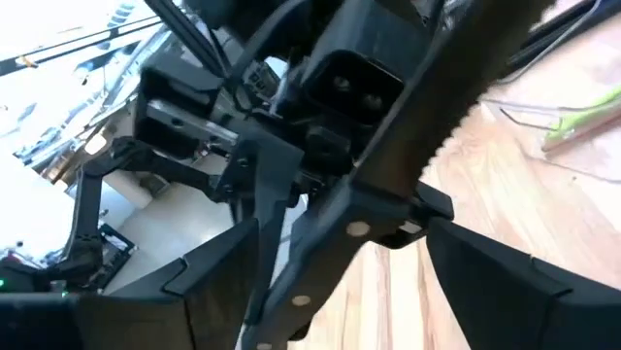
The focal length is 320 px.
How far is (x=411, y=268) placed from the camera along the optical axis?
0.407 m

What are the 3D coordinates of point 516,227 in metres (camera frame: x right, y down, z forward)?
(0.231, 0.057, 0.350)

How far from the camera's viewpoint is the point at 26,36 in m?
3.141

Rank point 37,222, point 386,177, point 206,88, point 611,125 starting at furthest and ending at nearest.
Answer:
point 37,222 → point 611,125 → point 206,88 → point 386,177

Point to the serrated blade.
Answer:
(466, 111)

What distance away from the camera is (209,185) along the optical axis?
83.5cm

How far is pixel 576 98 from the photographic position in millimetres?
425

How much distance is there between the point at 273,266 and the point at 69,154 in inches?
241.98

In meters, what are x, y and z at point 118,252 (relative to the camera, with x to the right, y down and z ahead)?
(-3.399, 1.320, 5.480)

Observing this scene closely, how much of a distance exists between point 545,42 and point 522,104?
0.519 feet

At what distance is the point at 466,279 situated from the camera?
8.4 centimetres

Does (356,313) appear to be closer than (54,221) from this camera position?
Yes

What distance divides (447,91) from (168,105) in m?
0.126

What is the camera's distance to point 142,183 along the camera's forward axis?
6144 millimetres

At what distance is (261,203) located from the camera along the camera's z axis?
0.134 meters

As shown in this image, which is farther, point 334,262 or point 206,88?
point 206,88

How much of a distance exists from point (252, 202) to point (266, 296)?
0.049 m

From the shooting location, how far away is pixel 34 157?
15.462ft
